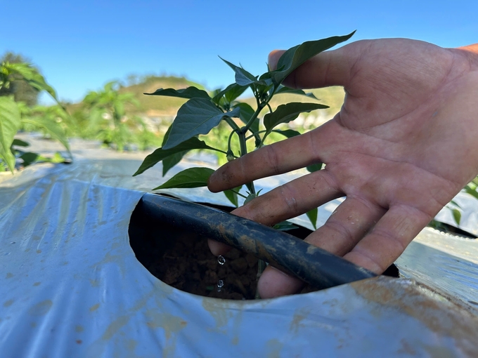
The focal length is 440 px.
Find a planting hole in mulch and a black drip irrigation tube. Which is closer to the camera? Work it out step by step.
Planting hole in mulch: pixel (194, 260), depth ≈ 26.7 cm
Black drip irrigation tube: pixel (254, 240), depth ≈ 19.6 cm
Comparison: 19.6 < 26.7
Closer to the camera: black drip irrigation tube
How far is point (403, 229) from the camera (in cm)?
21.8
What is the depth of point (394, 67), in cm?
24.6
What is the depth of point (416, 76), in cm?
24.9
